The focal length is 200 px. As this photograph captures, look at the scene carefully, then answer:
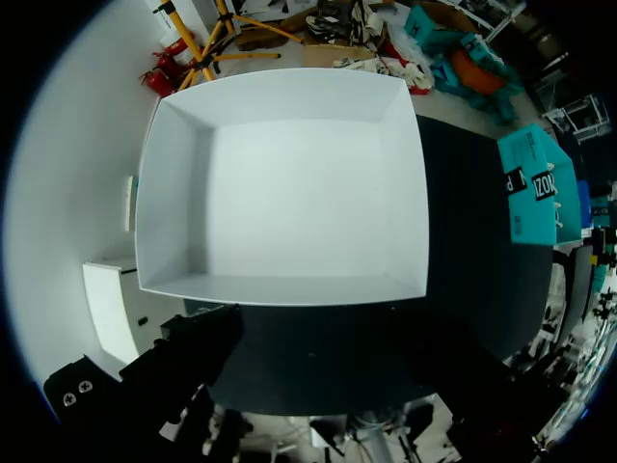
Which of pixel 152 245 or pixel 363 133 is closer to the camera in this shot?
pixel 152 245

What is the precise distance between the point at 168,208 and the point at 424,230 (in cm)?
38.0

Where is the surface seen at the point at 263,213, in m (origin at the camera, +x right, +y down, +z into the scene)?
(-0.087, -0.040, 0.343)

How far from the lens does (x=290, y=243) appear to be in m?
0.344

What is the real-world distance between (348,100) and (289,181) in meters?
0.174

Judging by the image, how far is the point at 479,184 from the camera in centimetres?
34.9

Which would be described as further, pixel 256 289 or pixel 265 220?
pixel 265 220

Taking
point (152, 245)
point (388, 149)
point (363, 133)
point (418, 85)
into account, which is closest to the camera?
point (152, 245)

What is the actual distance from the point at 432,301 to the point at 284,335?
299 millimetres

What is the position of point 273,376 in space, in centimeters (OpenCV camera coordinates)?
(-8.5, 29.2, 34.9)

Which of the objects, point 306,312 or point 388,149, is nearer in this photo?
point 388,149

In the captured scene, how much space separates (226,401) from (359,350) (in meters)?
0.361

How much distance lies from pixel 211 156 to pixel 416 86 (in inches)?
57.98

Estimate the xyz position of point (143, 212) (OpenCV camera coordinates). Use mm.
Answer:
(-246, -35, 216)

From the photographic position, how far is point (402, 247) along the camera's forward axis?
0.274m

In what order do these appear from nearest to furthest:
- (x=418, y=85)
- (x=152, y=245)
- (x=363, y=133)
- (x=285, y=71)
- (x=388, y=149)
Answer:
(x=285, y=71) < (x=152, y=245) < (x=388, y=149) < (x=363, y=133) < (x=418, y=85)

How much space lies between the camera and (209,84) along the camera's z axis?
20.6cm

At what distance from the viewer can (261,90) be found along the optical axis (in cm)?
24.4

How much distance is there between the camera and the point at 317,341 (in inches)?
13.70

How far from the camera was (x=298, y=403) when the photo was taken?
35.0cm

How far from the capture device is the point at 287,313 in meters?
0.347

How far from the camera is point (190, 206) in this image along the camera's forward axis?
341 millimetres

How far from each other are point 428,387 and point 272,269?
0.487 metres
